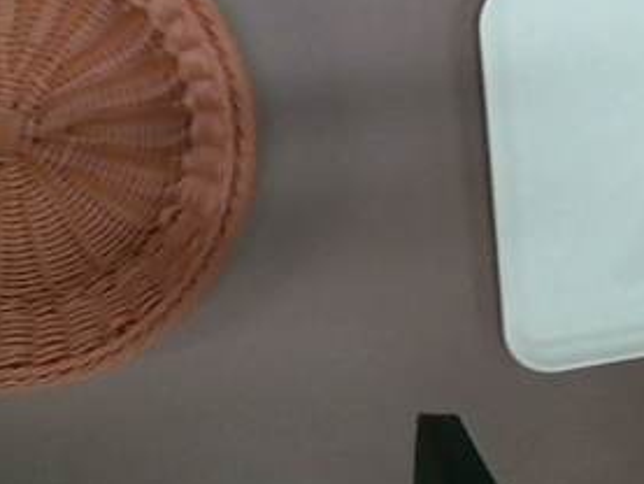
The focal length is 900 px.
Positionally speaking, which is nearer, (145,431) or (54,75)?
(54,75)

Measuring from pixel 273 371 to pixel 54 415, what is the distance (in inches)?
5.78

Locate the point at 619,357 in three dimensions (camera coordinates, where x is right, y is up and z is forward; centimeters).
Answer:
(19.7, -7.5, 63.9)

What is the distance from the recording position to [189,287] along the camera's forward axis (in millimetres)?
518

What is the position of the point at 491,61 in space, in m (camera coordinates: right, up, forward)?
(0.103, 0.111, 0.559)

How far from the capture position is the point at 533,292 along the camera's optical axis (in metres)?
0.616

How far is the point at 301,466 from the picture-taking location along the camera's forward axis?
633 mm

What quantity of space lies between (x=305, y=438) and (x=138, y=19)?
0.987 feet

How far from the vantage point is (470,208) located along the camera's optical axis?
0.592m

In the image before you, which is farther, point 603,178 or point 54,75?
point 603,178

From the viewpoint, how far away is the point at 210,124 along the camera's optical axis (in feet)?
1.664

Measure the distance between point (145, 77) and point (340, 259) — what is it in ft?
0.566

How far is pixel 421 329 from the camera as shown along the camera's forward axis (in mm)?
614

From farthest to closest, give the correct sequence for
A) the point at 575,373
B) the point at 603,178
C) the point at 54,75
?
the point at 575,373, the point at 603,178, the point at 54,75

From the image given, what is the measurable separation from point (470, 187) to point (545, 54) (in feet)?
0.309

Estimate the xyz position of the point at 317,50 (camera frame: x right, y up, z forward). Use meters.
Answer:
(-0.003, 0.117, 0.543)

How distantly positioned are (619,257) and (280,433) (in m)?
0.252

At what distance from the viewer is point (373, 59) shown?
0.551 meters

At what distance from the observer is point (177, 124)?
0.527 meters

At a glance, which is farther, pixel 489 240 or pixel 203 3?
pixel 489 240

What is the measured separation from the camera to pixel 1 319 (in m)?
0.542

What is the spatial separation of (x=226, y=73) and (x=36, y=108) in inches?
4.83

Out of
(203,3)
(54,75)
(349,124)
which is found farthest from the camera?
(349,124)
